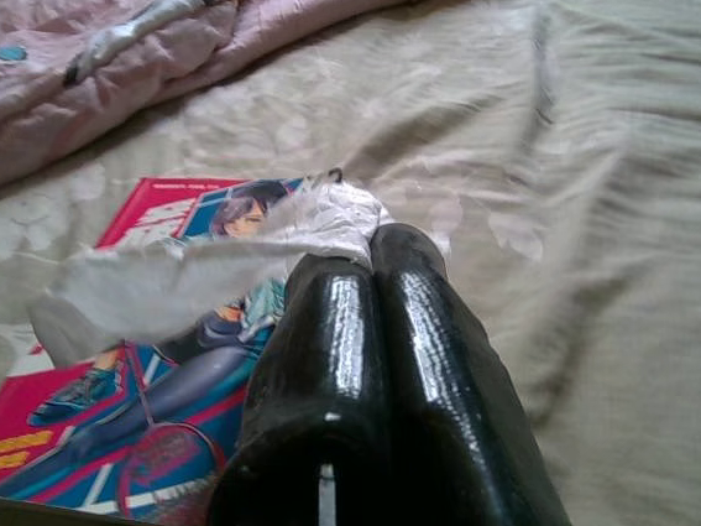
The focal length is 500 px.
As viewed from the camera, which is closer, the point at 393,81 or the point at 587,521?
the point at 587,521

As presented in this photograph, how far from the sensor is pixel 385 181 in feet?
1.08

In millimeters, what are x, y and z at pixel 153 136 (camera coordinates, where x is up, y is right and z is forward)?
(102, -160, 396)

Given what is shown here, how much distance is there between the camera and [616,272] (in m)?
0.26

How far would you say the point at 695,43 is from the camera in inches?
16.28

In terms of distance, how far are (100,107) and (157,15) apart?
0.306ft

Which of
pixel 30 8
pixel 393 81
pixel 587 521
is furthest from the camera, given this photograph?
pixel 30 8

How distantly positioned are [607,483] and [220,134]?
1.102 ft

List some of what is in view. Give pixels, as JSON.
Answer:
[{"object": "white tissue", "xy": [193, 275]}]

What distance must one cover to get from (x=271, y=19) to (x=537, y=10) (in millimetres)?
260

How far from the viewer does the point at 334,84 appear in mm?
423

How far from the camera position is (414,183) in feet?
1.07

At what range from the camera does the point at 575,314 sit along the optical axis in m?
0.24

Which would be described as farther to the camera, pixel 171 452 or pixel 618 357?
pixel 618 357

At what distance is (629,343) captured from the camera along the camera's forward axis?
23.4cm

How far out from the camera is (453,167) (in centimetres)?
33.3

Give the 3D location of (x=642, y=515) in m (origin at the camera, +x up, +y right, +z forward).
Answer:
(-0.094, 0.108, 0.187)

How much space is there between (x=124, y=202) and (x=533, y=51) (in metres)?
0.36
